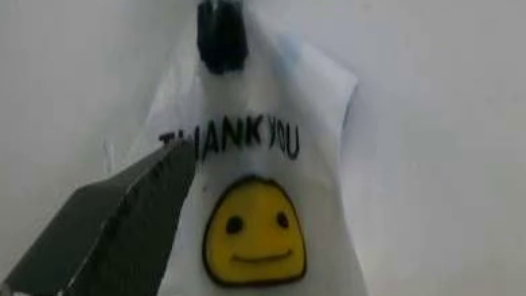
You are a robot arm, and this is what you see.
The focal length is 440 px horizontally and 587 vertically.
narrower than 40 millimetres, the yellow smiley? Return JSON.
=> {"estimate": false}
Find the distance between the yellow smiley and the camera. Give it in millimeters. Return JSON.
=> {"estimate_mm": 430}
